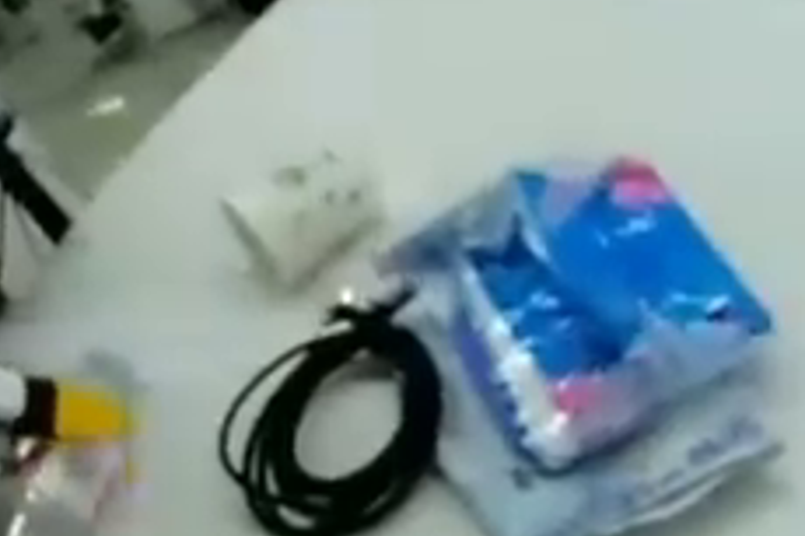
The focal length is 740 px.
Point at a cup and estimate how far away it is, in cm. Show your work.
Location: (306, 211)
Edges: (248, 251), (374, 183)
Size in pixels = sqrt((374 - 248)**2 + (251 - 183)**2) = 143 px
True size ~ 8.4 cm
Depth = focal length * true size / size in pixels = 740 * 8.4 / 143 = 43.5 cm
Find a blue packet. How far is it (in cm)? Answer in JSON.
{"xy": [603, 334], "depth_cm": 27.2}
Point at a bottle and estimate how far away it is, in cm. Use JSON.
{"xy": [43, 509], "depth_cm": 40.0}
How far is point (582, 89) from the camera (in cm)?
45.9
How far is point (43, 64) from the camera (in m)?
4.206
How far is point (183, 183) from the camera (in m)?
0.635
